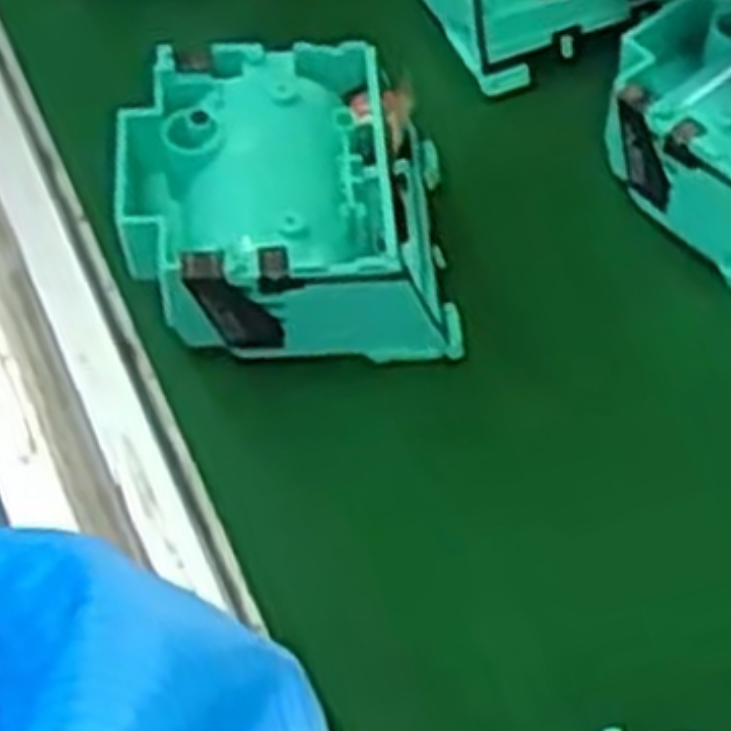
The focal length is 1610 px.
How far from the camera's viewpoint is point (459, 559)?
1.234 feet

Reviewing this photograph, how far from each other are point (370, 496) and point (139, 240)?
8.2 centimetres

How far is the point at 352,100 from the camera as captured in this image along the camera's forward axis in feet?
1.366

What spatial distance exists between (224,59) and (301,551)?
126 millimetres

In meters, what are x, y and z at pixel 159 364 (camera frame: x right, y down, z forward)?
(-0.051, 0.000, 0.408)

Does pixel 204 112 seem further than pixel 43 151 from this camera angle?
No

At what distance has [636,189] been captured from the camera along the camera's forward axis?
1.391 ft

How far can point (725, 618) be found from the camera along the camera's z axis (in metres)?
0.367

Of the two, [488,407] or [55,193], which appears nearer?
[488,407]

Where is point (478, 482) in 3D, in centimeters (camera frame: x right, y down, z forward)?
(2.7, 2.8, 38.4)

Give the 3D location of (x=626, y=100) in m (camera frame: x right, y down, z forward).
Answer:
(0.067, -0.068, 0.406)

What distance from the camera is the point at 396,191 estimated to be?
419 mm

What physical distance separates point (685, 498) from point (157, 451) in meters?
0.125

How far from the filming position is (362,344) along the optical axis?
1.300ft

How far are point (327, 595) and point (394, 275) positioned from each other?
0.246 feet

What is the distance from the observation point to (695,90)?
16.67 inches

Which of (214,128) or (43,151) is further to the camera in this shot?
(43,151)

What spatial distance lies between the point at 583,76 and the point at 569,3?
0.022 meters

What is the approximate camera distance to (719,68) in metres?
0.428

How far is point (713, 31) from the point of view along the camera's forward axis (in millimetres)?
428

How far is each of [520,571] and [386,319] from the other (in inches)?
2.66
